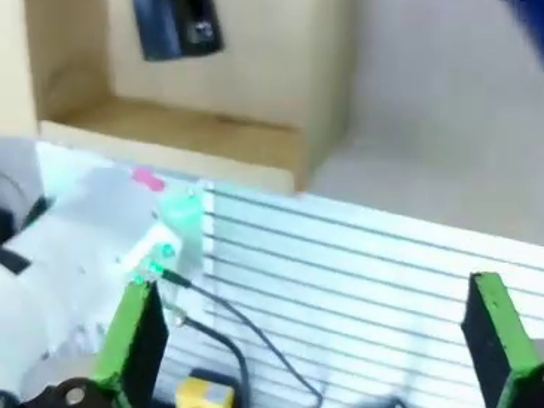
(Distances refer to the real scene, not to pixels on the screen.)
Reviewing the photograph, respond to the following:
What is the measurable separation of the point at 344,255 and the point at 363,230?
0.04 m

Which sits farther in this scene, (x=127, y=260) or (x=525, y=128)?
(x=127, y=260)

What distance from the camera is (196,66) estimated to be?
36.1cm

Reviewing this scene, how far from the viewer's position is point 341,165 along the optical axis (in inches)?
14.19

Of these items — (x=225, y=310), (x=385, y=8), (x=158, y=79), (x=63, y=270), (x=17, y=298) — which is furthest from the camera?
(x=225, y=310)

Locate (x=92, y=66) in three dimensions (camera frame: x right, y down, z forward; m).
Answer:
(-0.130, -0.098, 0.368)

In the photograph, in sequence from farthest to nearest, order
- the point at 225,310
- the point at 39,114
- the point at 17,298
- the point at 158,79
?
the point at 225,310, the point at 17,298, the point at 158,79, the point at 39,114

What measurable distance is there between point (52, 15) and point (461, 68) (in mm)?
259

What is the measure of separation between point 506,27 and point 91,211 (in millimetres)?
453

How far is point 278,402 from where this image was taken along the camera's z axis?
0.71 m

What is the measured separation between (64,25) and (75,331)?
1.059 feet

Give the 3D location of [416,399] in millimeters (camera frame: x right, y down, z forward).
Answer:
(176, 244, 623)

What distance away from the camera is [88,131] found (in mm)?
320

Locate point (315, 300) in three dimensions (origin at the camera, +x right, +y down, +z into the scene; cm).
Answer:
(4.9, 11.0, 60.7)

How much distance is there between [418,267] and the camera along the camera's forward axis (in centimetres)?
53.8

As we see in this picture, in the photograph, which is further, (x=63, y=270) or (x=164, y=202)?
(x=164, y=202)

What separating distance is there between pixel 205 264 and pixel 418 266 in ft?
0.82

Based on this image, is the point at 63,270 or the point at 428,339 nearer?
the point at 63,270

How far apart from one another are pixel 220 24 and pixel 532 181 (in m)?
0.23

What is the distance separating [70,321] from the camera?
51.1 centimetres

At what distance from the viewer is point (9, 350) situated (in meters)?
0.42

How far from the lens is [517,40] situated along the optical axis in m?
0.28

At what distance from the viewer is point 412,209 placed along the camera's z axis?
0.36 metres
